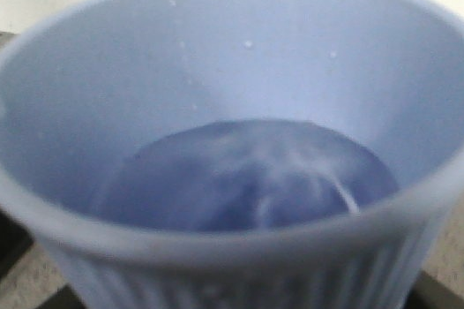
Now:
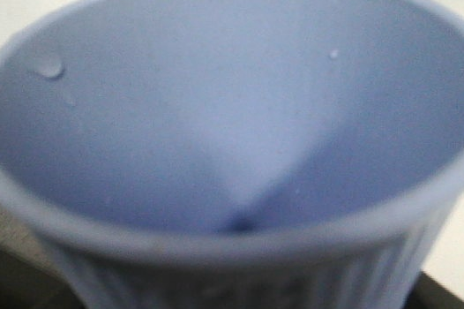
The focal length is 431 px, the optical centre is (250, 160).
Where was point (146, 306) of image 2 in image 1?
on the gripper
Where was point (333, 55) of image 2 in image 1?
moved
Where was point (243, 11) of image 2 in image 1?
moved
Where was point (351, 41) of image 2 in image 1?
moved
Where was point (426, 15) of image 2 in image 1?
moved
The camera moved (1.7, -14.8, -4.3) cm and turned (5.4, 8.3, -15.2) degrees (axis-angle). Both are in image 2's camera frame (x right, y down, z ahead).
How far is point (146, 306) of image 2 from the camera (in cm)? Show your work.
Same point in image 1: it moves with the camera, so can't triangulate
Estimated depth ≈ 5.9 cm
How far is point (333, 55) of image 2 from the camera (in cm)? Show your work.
Same point in image 1: it moved, so can't triangulate
Estimated depth ≈ 10.2 cm
